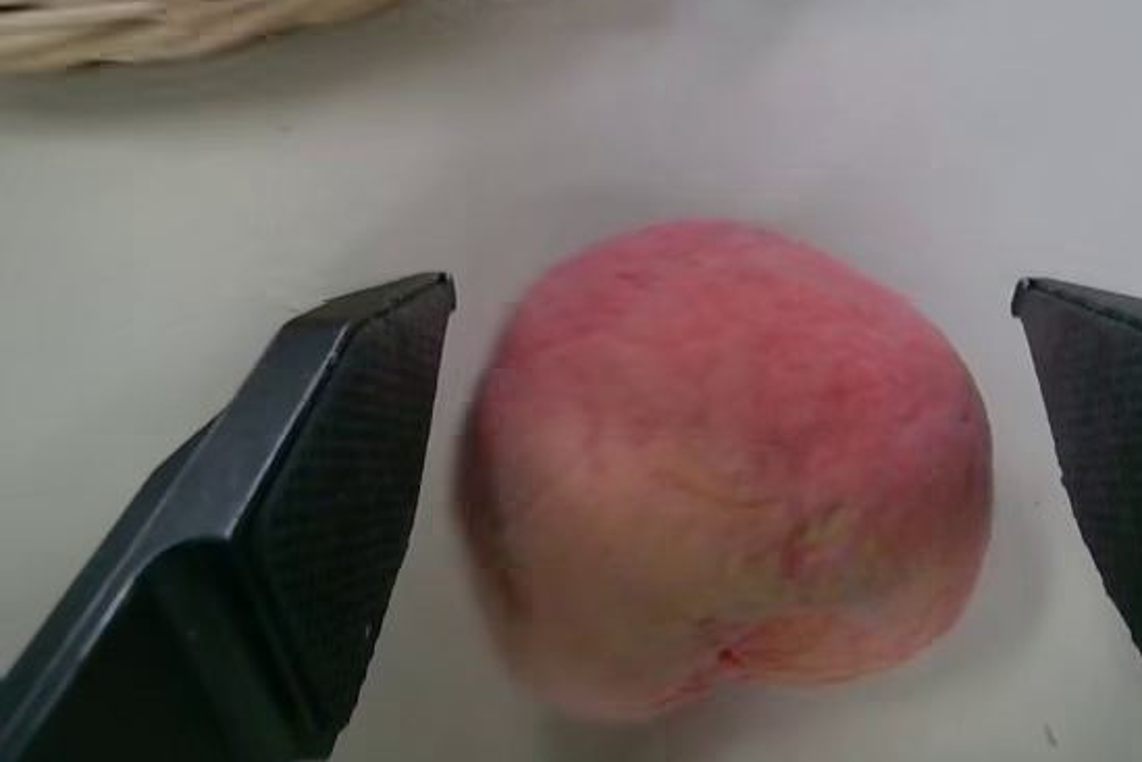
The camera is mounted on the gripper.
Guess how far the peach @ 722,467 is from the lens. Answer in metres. 0.075 metres
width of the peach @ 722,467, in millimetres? 57 millimetres
